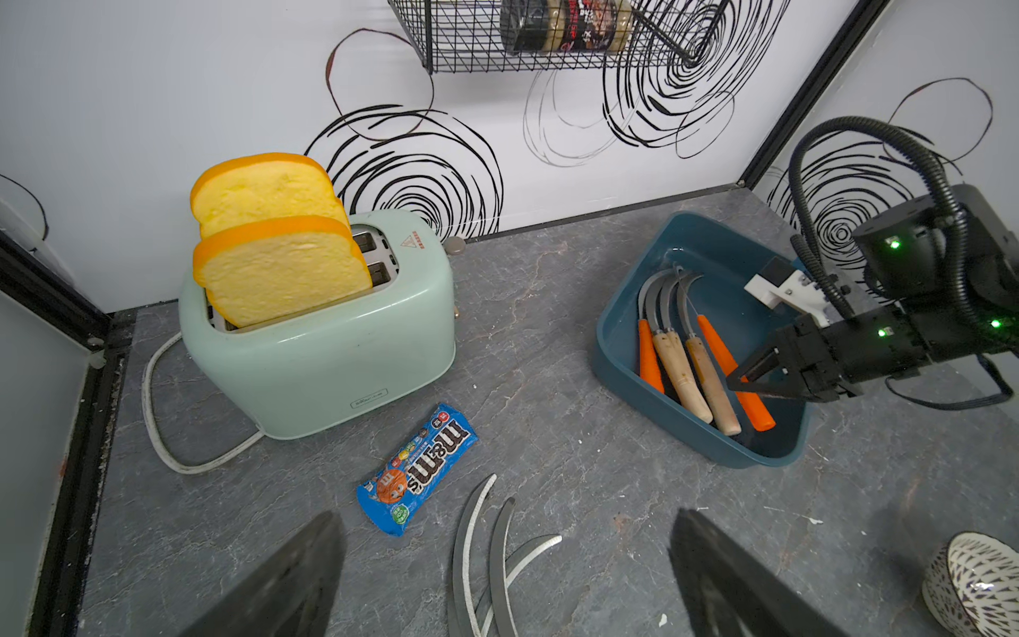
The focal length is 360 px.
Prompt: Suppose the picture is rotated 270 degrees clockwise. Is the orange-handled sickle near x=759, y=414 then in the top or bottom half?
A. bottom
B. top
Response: B. top

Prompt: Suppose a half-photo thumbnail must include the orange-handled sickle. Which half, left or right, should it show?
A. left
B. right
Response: B. right

